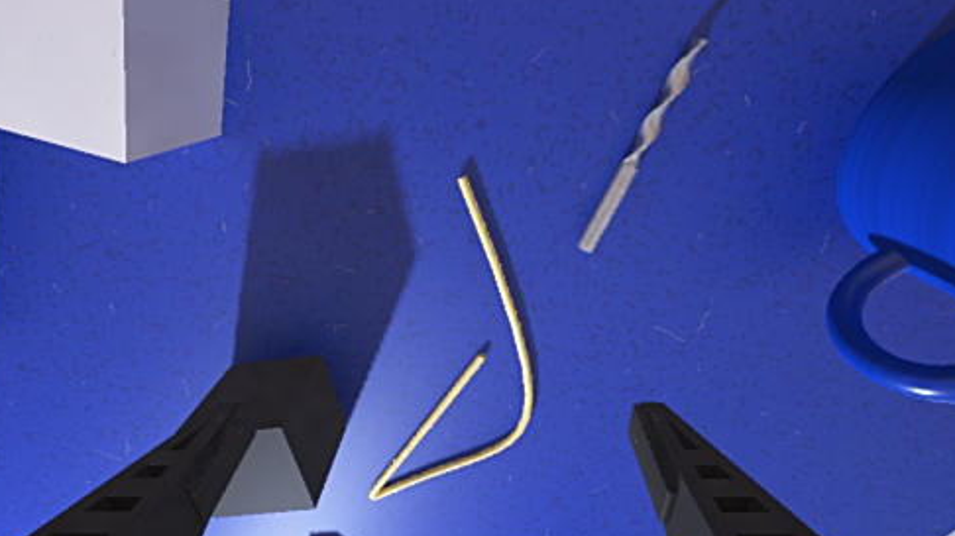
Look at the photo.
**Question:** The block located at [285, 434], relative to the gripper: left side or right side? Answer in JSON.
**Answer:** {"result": "left"}

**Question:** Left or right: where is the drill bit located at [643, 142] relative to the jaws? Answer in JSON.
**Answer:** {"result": "right"}

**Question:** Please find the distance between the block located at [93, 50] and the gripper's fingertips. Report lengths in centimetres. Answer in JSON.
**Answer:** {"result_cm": 12.3}

